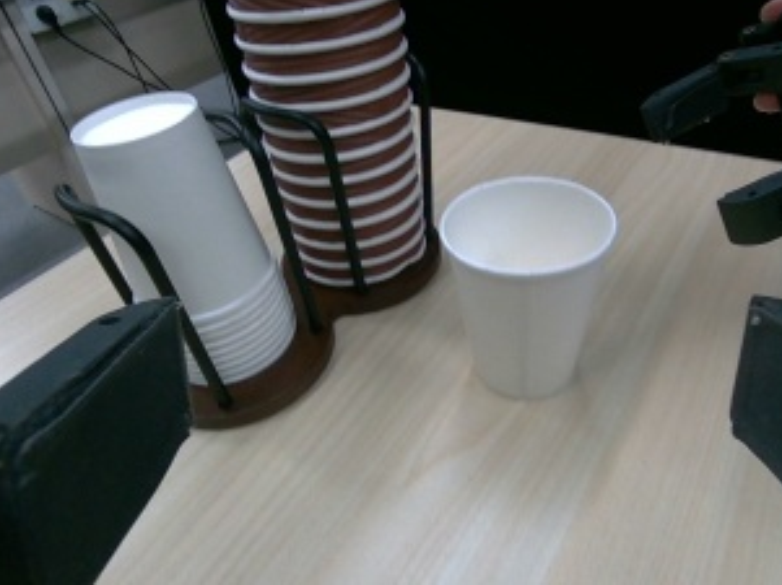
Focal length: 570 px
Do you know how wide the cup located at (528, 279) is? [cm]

Approximately 6 cm

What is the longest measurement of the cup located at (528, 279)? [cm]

Approximately 11 cm

